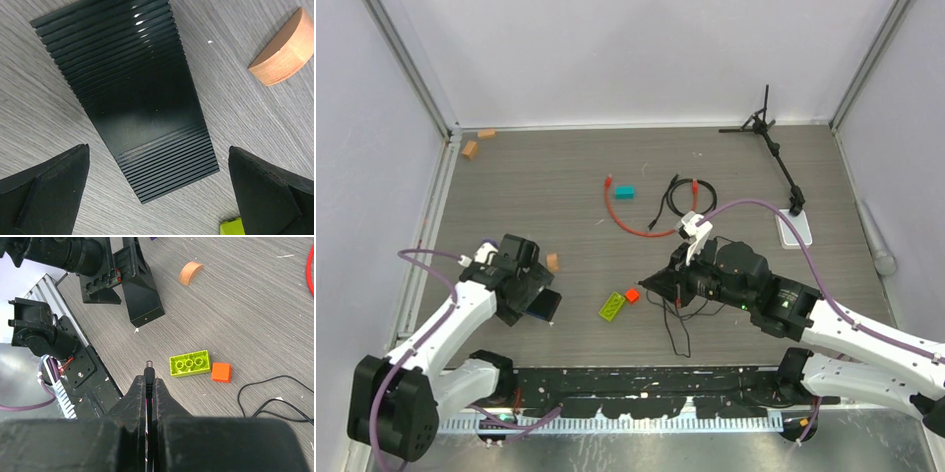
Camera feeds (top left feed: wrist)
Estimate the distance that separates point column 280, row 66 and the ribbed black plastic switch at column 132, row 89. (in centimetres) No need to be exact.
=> 10 cm.
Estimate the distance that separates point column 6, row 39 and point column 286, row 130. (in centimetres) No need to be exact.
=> 22 cm.
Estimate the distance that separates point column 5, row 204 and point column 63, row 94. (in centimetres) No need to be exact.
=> 9 cm.
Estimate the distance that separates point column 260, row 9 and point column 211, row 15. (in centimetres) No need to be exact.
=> 3 cm.
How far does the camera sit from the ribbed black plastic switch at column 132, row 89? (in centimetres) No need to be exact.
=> 13 cm.
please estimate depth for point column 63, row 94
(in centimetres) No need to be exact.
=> 15 cm.
